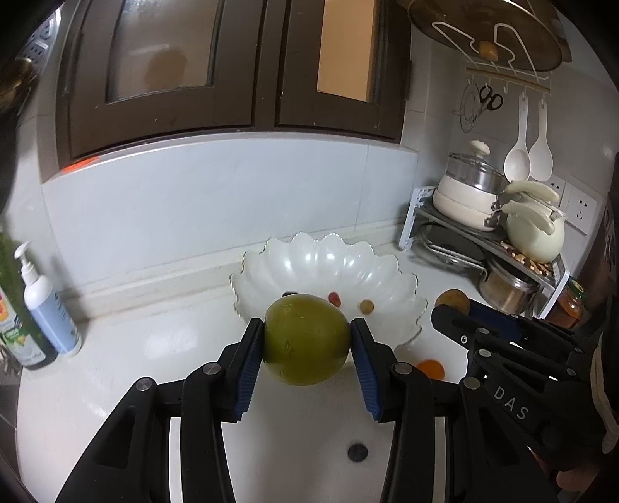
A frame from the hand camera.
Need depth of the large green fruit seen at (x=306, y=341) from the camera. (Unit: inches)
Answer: Around 3.7 in
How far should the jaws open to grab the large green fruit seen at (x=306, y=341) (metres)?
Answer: Around 0.039 m
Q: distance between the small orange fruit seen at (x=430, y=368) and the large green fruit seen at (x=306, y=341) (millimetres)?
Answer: Around 247 mm
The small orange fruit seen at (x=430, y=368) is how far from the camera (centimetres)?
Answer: Around 25.3 cm
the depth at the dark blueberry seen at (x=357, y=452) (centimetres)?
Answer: Around 18.4 cm
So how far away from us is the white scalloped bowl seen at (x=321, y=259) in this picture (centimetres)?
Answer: Around 44.7 cm
